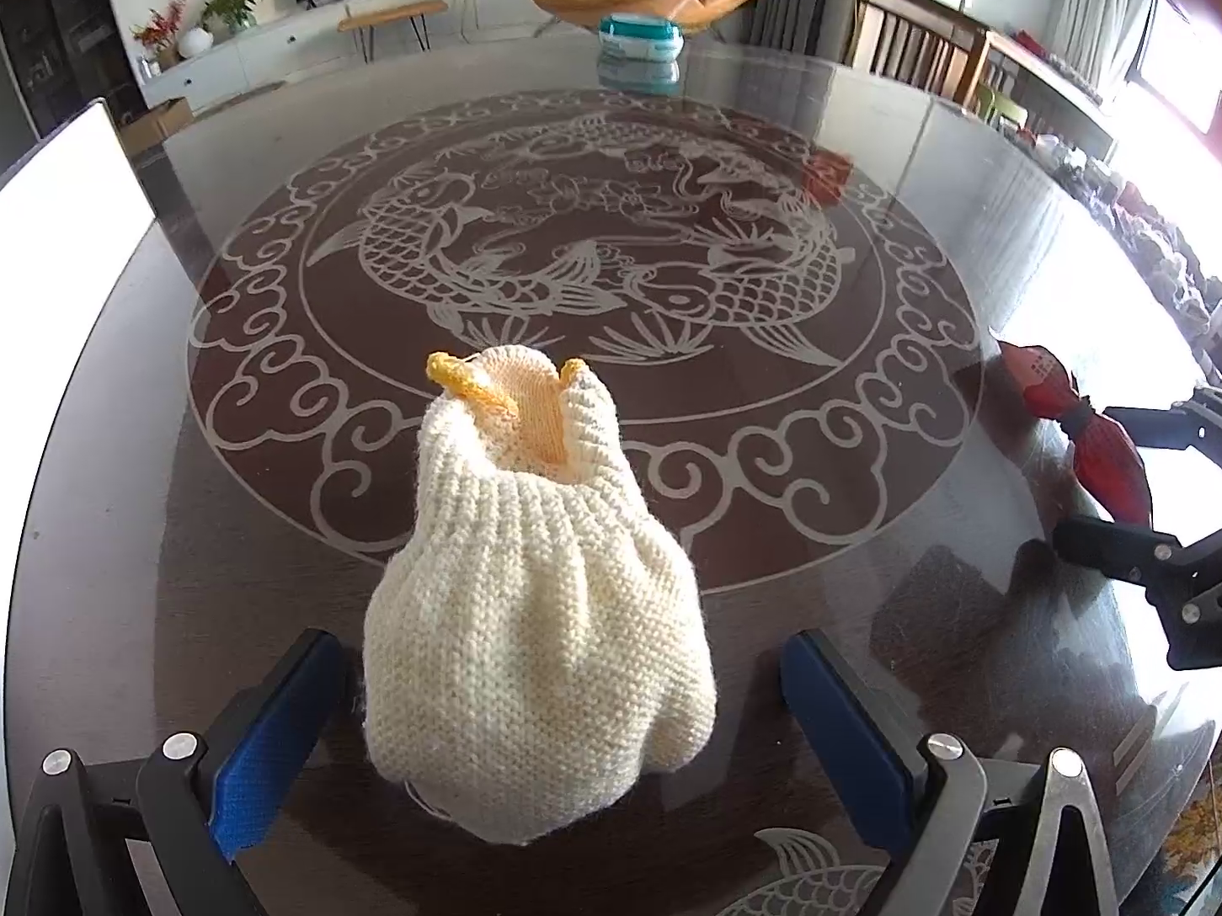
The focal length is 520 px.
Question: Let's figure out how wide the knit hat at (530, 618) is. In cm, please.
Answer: About 5 cm.

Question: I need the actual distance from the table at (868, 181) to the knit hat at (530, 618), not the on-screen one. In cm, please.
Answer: About 31 cm.

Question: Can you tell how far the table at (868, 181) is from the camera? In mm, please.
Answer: About 227 mm.

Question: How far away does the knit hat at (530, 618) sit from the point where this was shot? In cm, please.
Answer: About 8 cm.

